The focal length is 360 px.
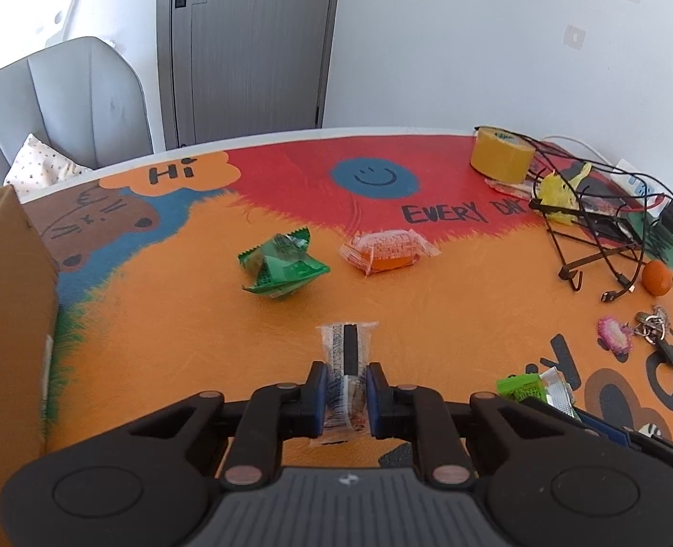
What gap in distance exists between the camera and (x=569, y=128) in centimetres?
62.3

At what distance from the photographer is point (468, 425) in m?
0.092

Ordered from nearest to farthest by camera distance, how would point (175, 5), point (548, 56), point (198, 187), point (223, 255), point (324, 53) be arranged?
point (223, 255), point (198, 187), point (548, 56), point (175, 5), point (324, 53)

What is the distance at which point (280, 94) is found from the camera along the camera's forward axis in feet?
5.558

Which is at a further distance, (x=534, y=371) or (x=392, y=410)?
(x=534, y=371)

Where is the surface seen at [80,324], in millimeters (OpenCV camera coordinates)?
(-177, 33, 196)

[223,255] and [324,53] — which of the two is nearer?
[223,255]

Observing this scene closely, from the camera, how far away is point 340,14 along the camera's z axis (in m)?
1.415

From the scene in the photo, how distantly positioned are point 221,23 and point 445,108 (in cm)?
114.2

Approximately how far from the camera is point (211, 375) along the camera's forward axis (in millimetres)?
187

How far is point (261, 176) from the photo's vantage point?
1.139ft

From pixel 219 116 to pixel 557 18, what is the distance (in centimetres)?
158.5

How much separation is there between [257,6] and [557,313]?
1.770 meters

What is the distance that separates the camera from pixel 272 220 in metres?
0.293

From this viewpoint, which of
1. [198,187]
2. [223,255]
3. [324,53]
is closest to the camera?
[223,255]

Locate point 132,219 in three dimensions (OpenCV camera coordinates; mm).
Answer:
(-184, -50, 281)

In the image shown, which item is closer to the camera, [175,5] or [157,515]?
[157,515]

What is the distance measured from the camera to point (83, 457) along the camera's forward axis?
0.174 feet

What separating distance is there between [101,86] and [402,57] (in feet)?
3.282

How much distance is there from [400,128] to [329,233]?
29.4 centimetres

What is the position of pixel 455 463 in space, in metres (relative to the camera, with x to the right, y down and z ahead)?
(0.024, 0.038, 0.061)

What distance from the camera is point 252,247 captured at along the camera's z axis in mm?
267

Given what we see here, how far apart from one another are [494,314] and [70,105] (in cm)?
87.8
